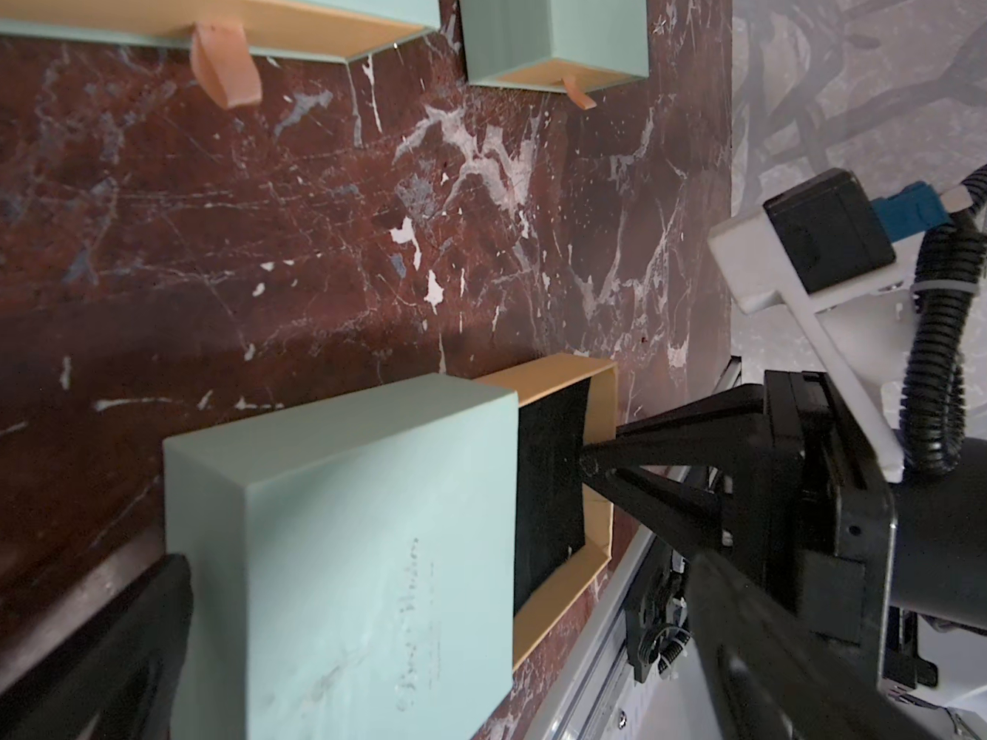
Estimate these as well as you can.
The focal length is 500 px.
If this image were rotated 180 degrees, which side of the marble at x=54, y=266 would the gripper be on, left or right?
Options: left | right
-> left
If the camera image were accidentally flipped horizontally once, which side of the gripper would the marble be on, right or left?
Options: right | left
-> right
